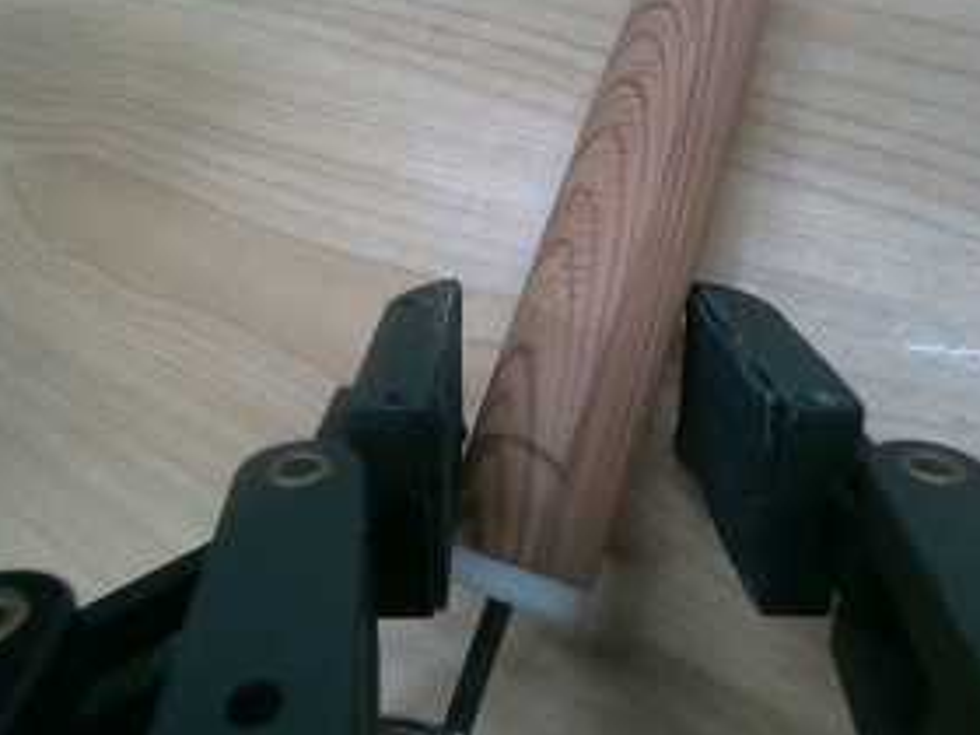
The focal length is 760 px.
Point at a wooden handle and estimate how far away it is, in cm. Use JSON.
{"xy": [575, 383], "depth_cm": 8.4}
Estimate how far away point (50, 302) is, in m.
0.167
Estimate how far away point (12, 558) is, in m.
0.152
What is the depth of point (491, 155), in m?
0.136
